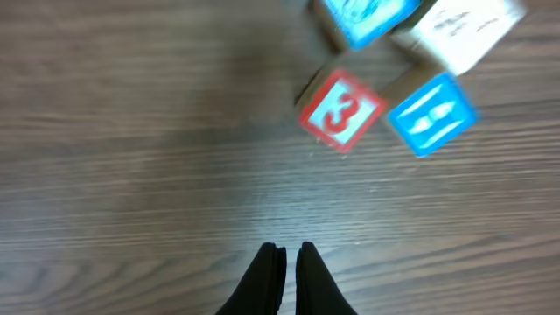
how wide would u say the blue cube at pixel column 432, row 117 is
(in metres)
0.033 m or so.
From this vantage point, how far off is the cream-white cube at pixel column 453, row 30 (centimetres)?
Roughly 11.6 cm.
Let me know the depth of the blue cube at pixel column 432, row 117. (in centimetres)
Looks like 13.1 cm.
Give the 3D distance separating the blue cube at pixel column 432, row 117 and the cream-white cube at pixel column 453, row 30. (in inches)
~1.5 in
